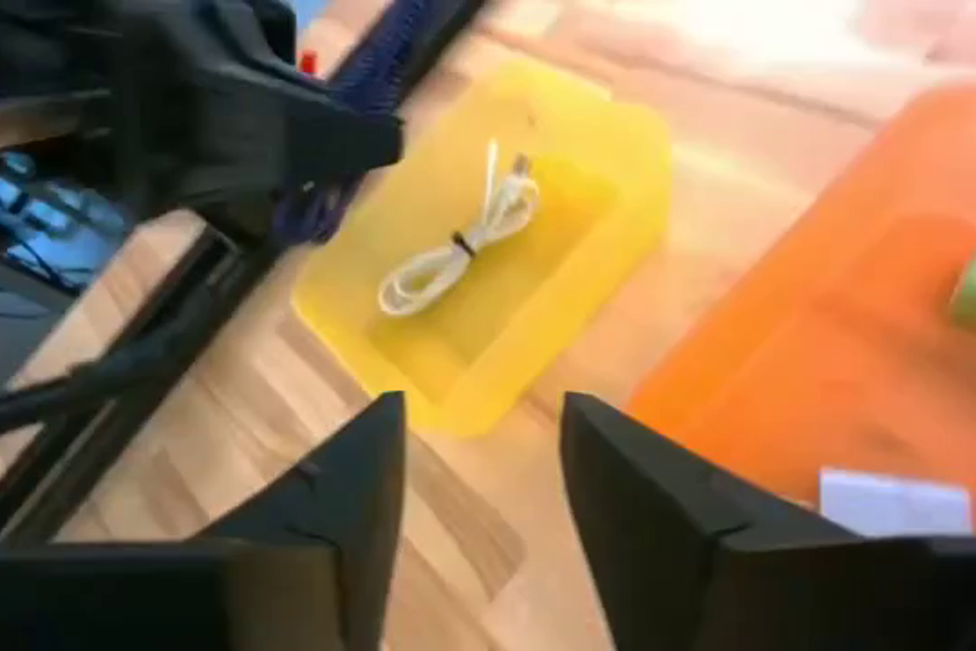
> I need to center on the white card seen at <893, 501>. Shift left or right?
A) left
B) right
B
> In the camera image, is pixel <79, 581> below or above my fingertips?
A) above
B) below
B
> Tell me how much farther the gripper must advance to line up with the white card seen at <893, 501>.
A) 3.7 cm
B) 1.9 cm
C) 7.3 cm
C
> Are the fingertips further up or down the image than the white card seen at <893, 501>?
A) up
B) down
A
